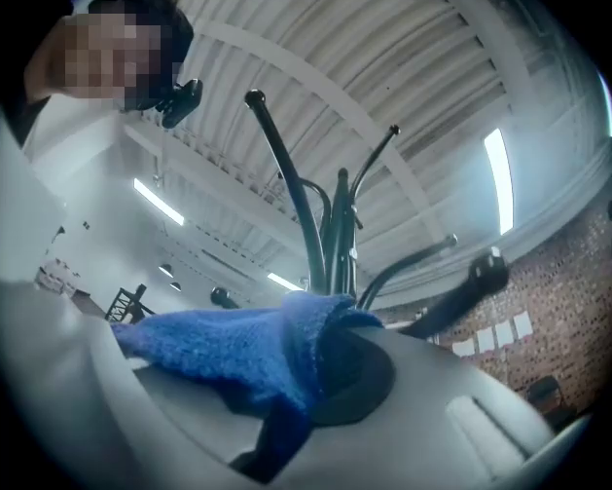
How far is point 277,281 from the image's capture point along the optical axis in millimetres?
2641

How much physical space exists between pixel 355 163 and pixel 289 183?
1.620 meters

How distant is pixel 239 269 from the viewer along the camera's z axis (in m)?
3.419

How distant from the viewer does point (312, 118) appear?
1156 millimetres

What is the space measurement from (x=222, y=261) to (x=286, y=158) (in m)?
3.994

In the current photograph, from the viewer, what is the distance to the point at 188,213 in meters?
2.722

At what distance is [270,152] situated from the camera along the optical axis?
151.7 centimetres

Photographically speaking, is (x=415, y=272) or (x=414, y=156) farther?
(x=415, y=272)

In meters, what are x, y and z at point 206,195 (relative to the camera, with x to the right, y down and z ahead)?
(-1.743, -0.857, 2.206)

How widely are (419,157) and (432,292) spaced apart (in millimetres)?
2125

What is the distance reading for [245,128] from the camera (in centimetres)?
132.6

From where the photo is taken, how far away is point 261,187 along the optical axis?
1916 millimetres

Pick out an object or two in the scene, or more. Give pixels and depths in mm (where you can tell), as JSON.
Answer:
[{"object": "cloth", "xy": [228, 346]}, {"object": "pole", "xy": [338, 237], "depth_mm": 156}]

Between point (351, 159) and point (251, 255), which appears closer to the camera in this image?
point (351, 159)

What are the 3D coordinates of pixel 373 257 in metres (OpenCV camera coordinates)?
(1.212, 0.234, 2.505)

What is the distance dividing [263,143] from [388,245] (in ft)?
7.648

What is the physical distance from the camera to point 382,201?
1.661 meters

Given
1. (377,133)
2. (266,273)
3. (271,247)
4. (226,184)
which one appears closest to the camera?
(377,133)
